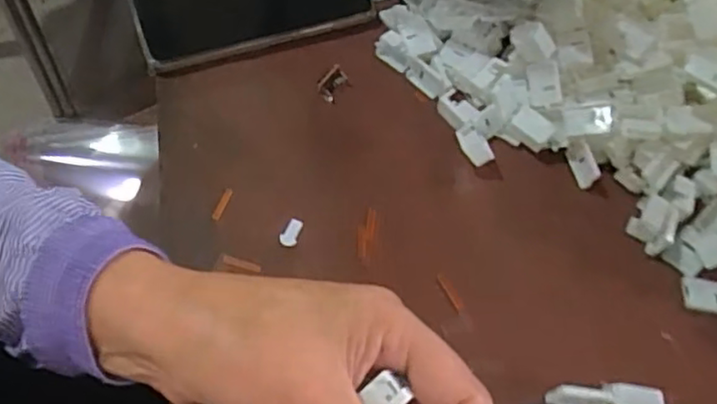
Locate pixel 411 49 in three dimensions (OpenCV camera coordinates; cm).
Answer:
(3.6, -10.5, 44.7)

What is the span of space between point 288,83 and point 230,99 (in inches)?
1.67

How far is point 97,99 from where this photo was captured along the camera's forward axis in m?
1.382

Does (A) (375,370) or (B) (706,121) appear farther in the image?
(B) (706,121)

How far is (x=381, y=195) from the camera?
0.400m

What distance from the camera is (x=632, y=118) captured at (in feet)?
1.368

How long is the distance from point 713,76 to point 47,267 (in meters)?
0.368

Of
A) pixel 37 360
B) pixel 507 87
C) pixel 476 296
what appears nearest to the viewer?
pixel 37 360

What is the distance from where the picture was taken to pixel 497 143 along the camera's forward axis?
432 millimetres

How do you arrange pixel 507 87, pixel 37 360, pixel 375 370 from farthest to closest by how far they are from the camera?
pixel 507 87, pixel 37 360, pixel 375 370

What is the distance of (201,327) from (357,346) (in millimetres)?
56

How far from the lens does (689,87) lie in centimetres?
43.2

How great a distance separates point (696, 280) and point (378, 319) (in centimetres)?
24.2

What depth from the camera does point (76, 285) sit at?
25.3cm

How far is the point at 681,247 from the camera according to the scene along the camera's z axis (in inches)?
16.13

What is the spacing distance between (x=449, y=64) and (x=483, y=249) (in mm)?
132

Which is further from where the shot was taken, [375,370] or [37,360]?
[37,360]

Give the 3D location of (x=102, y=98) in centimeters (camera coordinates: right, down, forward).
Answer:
(-56.3, -22.8, 138.5)

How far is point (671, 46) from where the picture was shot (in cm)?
42.9

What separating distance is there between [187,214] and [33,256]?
0.125 meters

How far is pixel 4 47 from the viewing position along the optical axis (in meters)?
1.410

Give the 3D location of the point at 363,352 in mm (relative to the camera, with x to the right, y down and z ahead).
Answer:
(1, 54, 242)

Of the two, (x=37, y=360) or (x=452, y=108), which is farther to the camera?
(x=452, y=108)
